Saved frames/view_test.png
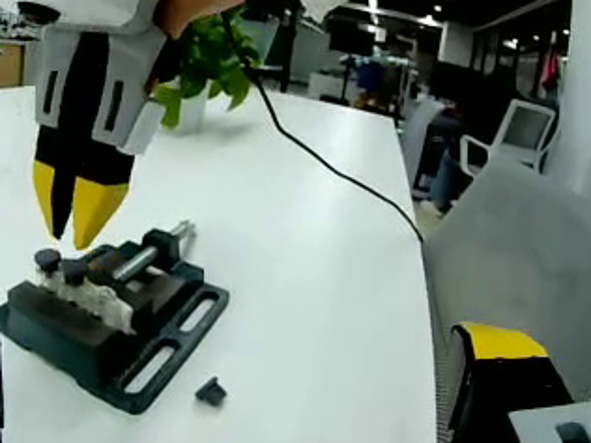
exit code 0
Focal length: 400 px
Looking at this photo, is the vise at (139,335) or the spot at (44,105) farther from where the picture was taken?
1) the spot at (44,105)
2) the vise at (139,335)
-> 2)
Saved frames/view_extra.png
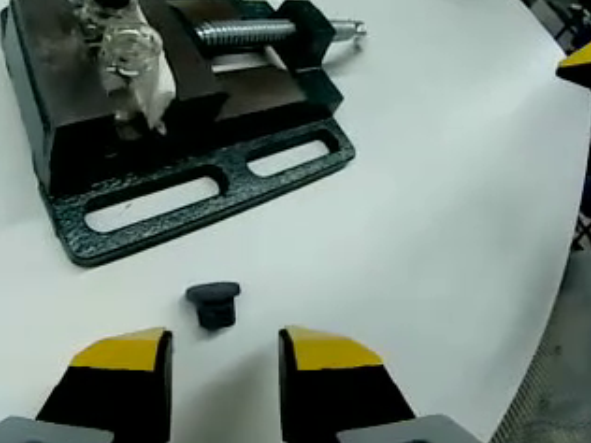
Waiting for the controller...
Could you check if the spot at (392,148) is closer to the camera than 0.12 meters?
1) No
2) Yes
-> 1)
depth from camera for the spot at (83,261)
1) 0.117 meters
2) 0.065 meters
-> 1)
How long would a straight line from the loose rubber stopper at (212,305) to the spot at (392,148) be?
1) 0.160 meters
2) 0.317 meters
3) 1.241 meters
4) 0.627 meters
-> 1)
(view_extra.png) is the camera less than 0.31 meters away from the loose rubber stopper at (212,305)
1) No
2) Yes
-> 2)
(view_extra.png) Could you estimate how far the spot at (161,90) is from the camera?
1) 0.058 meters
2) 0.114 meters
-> 2)
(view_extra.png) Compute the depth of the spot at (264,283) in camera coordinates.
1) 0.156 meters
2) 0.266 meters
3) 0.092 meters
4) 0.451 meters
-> 1)
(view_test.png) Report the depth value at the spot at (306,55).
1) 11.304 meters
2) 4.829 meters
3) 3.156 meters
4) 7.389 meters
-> 2)
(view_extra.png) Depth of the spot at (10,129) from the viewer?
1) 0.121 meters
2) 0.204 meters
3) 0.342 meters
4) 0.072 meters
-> 1)
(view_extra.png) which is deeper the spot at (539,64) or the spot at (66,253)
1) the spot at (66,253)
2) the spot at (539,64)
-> 2)
